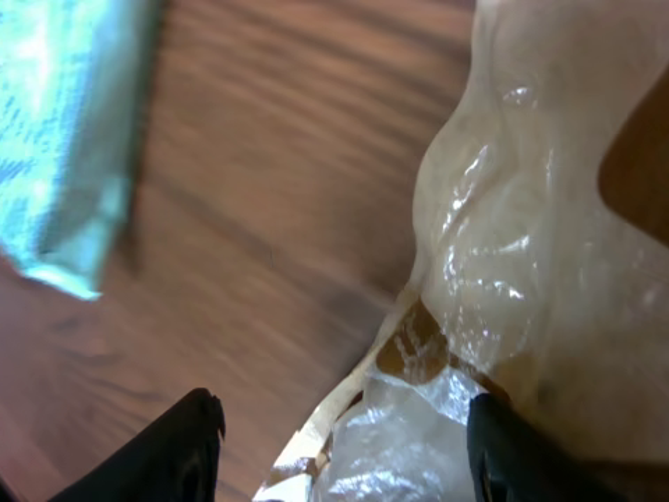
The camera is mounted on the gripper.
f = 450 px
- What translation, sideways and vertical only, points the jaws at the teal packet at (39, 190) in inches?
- Left by 3.9 in / up by 1.1 in
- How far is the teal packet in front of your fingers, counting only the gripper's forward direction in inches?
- About 2.5 in
